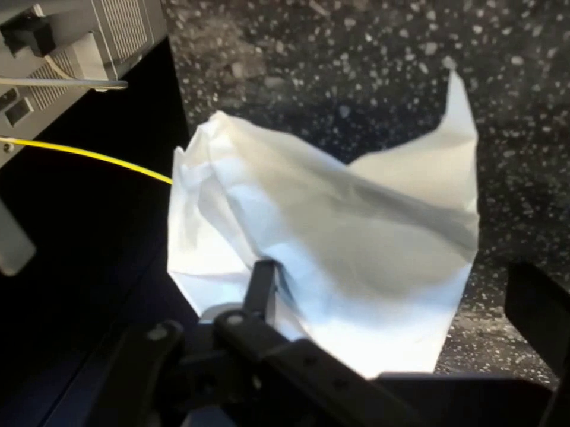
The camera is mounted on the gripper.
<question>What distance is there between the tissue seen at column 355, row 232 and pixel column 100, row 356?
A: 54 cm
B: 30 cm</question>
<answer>A</answer>
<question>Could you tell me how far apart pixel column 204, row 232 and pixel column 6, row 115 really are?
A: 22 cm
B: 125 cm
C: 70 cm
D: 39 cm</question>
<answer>D</answer>
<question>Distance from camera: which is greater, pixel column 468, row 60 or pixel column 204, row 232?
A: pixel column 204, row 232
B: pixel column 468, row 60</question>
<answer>A</answer>
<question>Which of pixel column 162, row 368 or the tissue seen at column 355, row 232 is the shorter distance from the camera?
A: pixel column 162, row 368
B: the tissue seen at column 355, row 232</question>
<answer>A</answer>
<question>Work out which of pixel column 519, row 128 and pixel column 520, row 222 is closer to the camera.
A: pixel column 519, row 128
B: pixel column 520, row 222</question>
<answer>A</answer>
